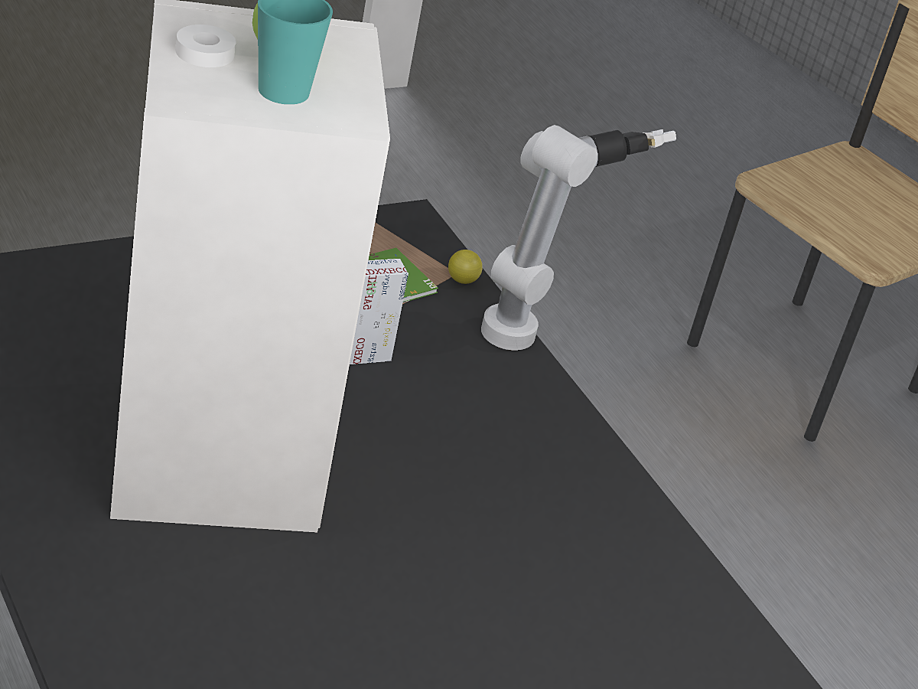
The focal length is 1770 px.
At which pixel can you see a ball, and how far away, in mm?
(465,266), 2907 mm

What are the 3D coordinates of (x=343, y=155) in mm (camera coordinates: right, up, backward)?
(-133, 219, -2050)

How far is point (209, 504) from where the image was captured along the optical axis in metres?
2.36

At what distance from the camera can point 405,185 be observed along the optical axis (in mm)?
4518

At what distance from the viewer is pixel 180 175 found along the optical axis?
6.715ft

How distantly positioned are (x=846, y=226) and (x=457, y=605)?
1.81 meters

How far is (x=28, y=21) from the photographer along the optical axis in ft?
15.88

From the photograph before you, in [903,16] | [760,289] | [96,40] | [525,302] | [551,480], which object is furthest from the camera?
[96,40]

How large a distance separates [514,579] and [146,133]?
809 mm

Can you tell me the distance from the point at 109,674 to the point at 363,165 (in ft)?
2.26

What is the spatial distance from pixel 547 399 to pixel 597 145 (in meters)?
0.42

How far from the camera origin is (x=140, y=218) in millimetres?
2077

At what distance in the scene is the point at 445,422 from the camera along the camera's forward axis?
8.688 ft

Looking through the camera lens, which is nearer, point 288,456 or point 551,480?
point 288,456

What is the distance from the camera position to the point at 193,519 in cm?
237.6

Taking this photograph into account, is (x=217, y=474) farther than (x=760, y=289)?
No

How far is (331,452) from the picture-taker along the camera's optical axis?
2.33m

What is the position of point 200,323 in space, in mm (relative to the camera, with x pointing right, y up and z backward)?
(-318, 26, -2178)
